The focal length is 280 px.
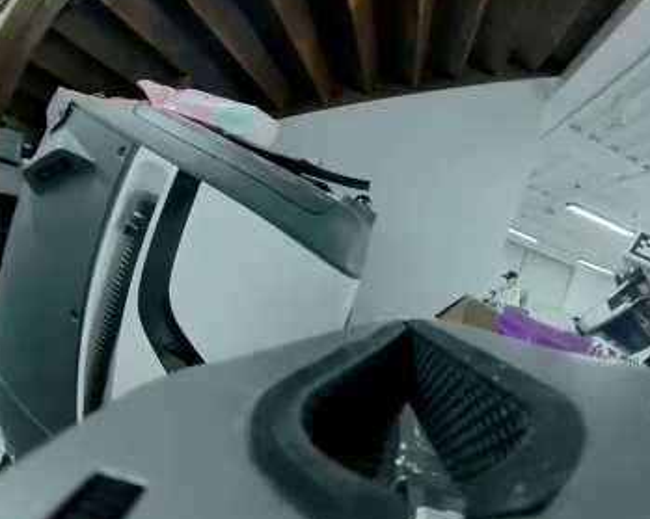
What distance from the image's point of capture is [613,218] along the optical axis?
8.585 ft

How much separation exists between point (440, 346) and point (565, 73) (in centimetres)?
212.2

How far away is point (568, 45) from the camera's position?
3.054 feet

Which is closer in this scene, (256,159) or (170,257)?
(170,257)

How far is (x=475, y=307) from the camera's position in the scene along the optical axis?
3.481ft

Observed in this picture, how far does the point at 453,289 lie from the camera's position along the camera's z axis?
1.617m

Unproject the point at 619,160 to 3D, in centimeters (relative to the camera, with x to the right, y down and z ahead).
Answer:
(277.1, -78.2, 162.2)

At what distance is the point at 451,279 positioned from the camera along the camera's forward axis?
1609 millimetres

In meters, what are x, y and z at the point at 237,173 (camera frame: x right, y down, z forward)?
(-0.125, -0.113, 0.386)

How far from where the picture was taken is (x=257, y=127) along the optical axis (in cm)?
51.6

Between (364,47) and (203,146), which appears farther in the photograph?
(364,47)

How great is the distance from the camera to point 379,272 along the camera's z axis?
5.516ft

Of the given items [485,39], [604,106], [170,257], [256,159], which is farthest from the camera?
[604,106]

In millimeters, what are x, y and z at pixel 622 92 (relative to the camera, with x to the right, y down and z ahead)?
(2015, -1050, 983)

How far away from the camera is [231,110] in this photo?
18.90 inches

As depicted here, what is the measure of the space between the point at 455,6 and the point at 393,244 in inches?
51.84

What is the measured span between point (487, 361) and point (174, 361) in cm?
42.4

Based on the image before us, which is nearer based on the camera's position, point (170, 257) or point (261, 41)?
point (170, 257)

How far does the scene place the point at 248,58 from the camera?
1.127m

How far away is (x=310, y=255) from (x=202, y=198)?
160 mm

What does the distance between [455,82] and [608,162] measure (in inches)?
78.67

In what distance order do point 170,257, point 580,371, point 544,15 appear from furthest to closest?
point 544,15 > point 170,257 > point 580,371

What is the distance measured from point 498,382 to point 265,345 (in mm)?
381
